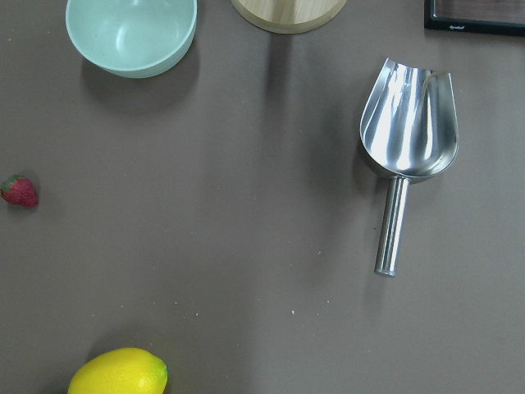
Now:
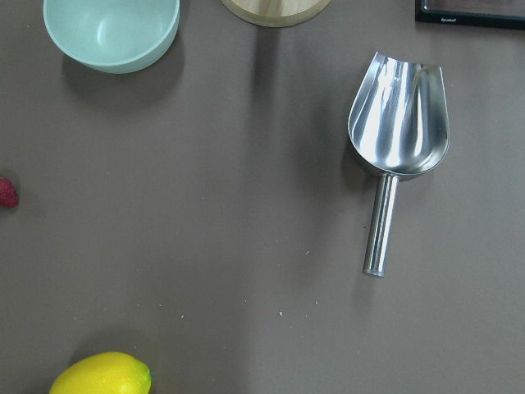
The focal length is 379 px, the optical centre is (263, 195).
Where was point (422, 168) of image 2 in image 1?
[432, 171]
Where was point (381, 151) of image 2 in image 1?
[391, 154]
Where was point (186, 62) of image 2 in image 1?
[202, 67]
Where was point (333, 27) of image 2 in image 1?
[344, 34]
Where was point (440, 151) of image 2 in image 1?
[450, 155]
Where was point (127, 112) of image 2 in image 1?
[144, 115]
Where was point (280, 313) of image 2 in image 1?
[292, 312]
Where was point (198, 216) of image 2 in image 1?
[212, 216]
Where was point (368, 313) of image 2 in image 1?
[379, 312]
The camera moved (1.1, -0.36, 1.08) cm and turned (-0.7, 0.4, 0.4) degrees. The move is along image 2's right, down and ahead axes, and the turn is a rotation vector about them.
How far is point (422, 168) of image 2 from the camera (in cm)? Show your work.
In image 1: (432, 171)
Lens distortion: small
With the camera's turn undone = (432, 171) rotated by (0.7, -0.4, -0.4) degrees = (429, 165)
Shift in x = 429 - 422 = 7 px, too small to triangulate
Estimated depth ≈ 35.4 cm
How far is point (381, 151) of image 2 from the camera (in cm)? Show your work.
In image 1: (391, 154)
Lens distortion: small
With the camera's turn undone = (391, 154) rotated by (0.7, -0.4, -0.4) degrees = (388, 149)
Shift in x = 388 - 381 = 7 px, too small to triangulate
Estimated depth ≈ 37.2 cm
